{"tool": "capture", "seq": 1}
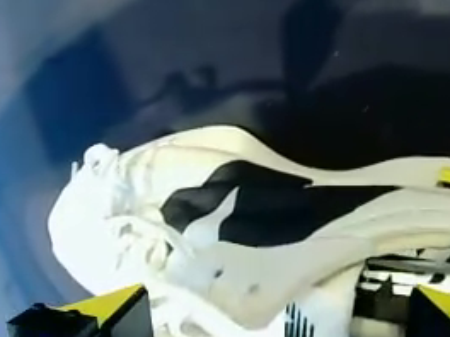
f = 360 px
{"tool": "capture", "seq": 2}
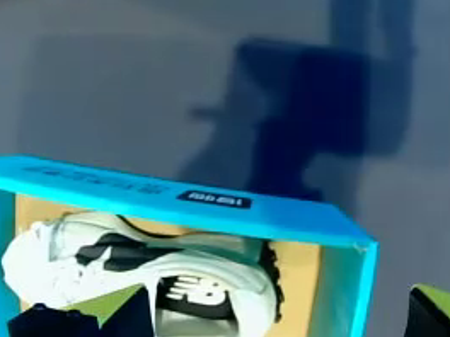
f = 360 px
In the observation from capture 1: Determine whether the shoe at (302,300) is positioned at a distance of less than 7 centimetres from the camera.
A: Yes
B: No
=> B
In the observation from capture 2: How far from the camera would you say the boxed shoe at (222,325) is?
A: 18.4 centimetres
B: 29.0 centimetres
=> B
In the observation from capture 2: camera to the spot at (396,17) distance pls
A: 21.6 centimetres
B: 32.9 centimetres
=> B
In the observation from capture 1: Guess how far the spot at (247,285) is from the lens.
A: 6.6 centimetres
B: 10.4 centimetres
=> B
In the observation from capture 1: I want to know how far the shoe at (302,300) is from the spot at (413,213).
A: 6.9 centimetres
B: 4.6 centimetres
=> B
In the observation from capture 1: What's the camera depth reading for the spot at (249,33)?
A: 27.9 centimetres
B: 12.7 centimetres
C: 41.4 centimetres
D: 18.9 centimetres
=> D
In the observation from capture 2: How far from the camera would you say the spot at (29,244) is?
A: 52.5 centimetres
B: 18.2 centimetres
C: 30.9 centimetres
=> C
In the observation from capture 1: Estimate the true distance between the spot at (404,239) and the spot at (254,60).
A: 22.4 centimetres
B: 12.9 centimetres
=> B
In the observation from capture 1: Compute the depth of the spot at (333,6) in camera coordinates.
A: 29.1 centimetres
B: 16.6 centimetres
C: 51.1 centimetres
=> B
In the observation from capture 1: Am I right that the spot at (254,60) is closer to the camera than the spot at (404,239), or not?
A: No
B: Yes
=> A
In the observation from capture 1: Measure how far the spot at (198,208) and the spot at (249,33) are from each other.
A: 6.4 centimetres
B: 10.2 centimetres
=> B
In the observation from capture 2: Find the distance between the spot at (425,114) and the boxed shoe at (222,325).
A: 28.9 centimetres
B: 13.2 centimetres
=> A
